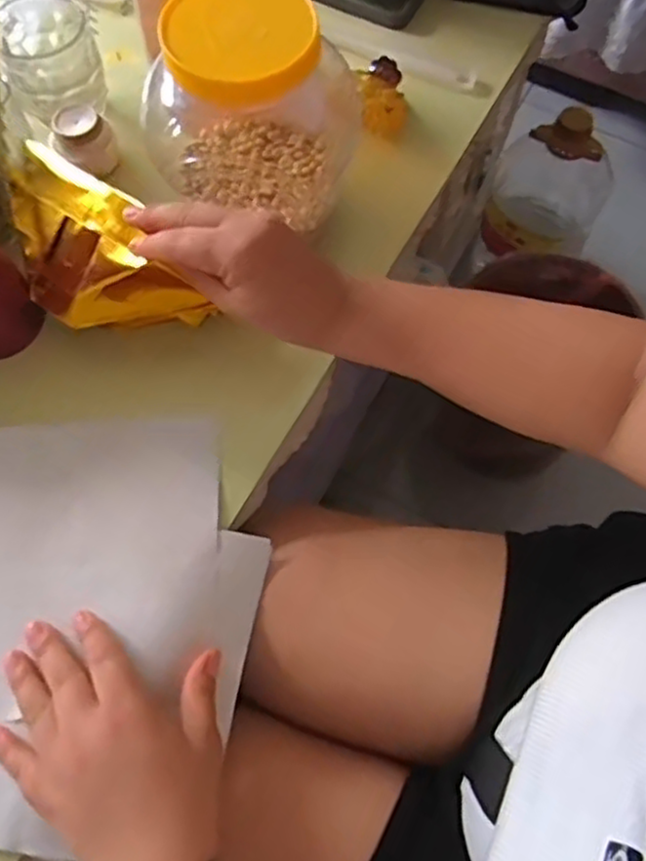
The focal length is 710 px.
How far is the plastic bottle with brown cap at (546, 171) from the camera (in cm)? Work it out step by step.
Edge pixels: (570, 105), (570, 256)
Real span ≈ 20.6 cm
Span in the image = 256 − 105 = 151 px
Distance from the camera = focal length × real span ÷ span in the image = 710 × 20.6 ÷ 151 = 96.9 cm
